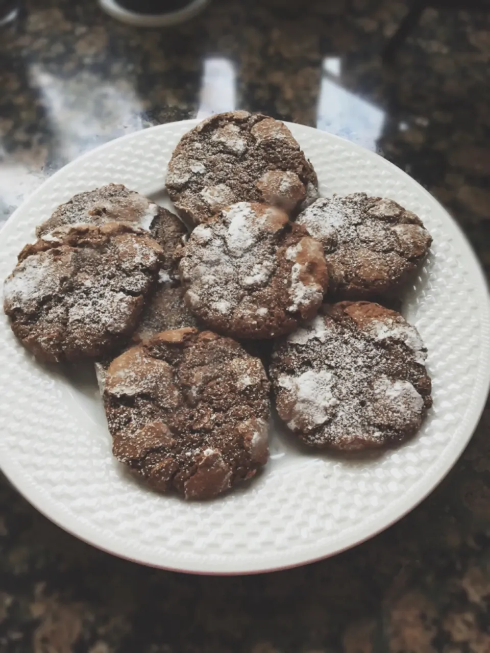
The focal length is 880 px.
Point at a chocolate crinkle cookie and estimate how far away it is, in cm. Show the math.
Position in the image: (189, 411)
Edge pixels: (126, 351), (253, 475)
Apparent span = √((253 - 126)² + (475 - 351)²) = 177 px
Real span ≈ 7.6 cm
Depth = focal length × real span / apparent span = 880 × 7.6 / 177 = 37.8 cm
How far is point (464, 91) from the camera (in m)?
0.544
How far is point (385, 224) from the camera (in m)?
0.415
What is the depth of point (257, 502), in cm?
37.1
